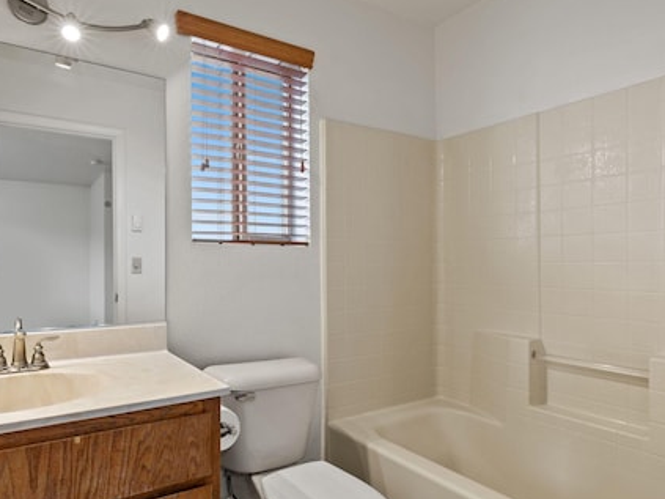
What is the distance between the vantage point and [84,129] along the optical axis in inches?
54.6

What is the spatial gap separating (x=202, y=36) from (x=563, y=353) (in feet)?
6.59

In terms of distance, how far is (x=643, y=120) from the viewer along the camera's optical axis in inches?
72.9

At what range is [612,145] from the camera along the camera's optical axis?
76.0 inches

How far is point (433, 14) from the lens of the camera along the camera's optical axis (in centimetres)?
243

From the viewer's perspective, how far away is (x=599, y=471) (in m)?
1.82

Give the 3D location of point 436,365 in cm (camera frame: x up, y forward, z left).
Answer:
(-65, 244, -55)

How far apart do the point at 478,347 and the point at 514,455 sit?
0.51m

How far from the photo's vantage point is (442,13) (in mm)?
2427

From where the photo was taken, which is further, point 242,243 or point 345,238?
point 345,238

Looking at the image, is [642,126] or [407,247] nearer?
[642,126]

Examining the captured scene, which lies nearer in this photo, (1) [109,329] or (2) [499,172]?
(1) [109,329]

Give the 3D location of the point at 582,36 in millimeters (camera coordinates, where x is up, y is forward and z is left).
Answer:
(876, 2030, -1014)

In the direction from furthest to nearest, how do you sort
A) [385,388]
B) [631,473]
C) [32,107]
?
1. [385,388]
2. [631,473]
3. [32,107]

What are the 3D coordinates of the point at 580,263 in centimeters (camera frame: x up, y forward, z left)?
(-7, 198, -102)

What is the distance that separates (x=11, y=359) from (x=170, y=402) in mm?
629

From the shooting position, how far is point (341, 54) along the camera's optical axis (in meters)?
2.13

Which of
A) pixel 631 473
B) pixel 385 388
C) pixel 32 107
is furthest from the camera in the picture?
pixel 385 388

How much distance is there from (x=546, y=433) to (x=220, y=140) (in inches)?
73.5

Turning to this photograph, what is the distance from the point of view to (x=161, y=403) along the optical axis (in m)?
0.95

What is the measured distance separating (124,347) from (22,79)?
37.3 inches

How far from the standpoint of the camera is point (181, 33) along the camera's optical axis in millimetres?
1611

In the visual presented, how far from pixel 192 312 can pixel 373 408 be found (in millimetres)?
1072
